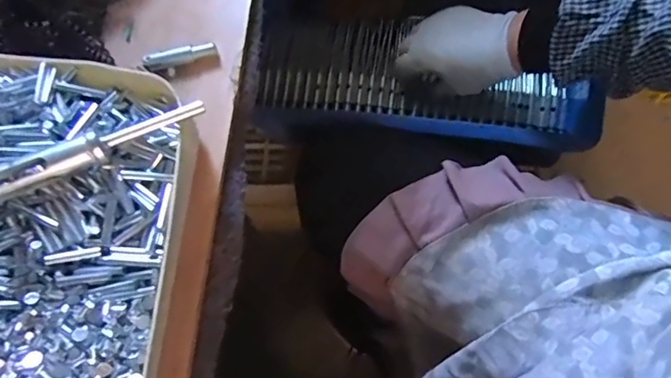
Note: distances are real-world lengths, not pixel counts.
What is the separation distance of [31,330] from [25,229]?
0.052 m

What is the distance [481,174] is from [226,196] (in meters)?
0.230

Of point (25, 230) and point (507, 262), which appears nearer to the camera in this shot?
point (25, 230)

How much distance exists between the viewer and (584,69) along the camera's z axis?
1.319 ft

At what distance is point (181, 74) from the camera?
1.127ft

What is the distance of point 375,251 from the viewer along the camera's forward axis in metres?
0.450

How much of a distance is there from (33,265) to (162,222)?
70 mm

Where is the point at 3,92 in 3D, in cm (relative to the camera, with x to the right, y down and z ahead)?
(-19.7, -5.7, 29.3)

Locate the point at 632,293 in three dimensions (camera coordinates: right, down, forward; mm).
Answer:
(230, 81, 382)

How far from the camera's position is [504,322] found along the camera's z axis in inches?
16.42

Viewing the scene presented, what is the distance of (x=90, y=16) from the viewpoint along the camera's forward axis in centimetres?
35.9

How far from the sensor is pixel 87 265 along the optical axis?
265 millimetres

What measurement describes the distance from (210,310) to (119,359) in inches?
2.69

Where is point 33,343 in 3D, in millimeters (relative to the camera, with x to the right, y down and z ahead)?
(-153, 78, 251)

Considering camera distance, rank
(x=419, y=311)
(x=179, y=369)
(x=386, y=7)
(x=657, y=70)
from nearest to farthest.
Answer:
(x=179, y=369) < (x=657, y=70) < (x=419, y=311) < (x=386, y=7)

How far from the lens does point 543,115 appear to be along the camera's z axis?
532 millimetres

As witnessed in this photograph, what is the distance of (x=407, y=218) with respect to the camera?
434 millimetres

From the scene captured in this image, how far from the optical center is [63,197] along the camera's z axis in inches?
10.69

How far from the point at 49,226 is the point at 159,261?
0.203 ft

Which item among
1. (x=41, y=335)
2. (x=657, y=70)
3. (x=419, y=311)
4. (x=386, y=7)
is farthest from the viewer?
(x=386, y=7)

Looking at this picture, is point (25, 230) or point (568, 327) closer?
point (25, 230)

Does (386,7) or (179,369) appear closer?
(179,369)

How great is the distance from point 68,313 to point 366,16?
55.6cm
